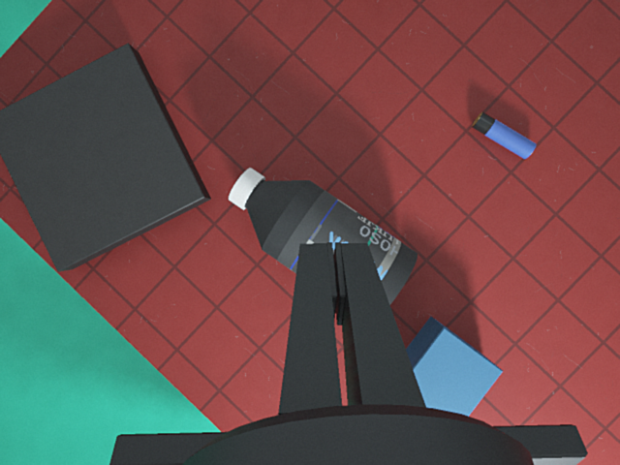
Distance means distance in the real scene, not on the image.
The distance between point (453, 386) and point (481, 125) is 20.3 cm.
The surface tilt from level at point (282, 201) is 38°.
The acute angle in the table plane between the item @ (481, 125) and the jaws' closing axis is 32°.
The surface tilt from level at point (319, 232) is 7°.
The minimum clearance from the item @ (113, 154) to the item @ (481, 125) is 22.3 cm.
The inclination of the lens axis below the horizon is 88°.
